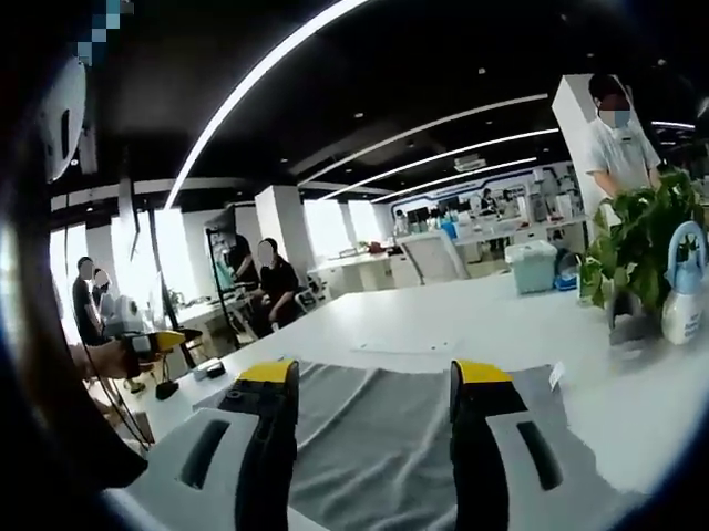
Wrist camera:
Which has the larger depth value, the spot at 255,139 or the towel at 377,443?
The spot at 255,139
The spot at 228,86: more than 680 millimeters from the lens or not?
Yes
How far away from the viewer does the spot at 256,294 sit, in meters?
2.24 meters
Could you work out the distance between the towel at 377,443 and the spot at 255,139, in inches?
143 inches
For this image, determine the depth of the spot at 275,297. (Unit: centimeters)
227 centimeters
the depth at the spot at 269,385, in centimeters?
7 centimeters
